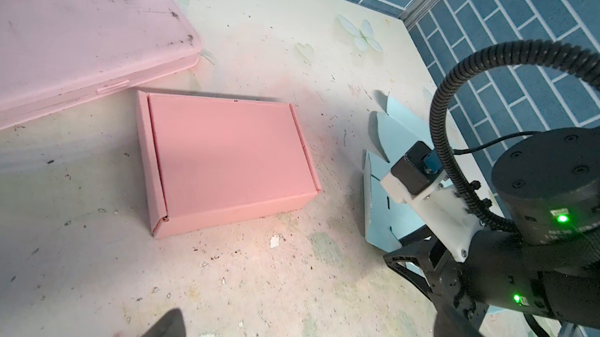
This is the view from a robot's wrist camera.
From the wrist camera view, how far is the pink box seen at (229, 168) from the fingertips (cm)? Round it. Approximately 17 cm.
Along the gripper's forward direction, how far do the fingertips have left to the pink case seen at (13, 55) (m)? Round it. Approximately 0.16 m.
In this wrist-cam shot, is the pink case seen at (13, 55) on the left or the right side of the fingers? Left.
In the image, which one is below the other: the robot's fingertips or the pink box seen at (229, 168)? The robot's fingertips.
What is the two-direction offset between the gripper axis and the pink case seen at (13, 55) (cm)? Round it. Left by 21 cm; up by 6 cm.
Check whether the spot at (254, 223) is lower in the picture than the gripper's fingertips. No.
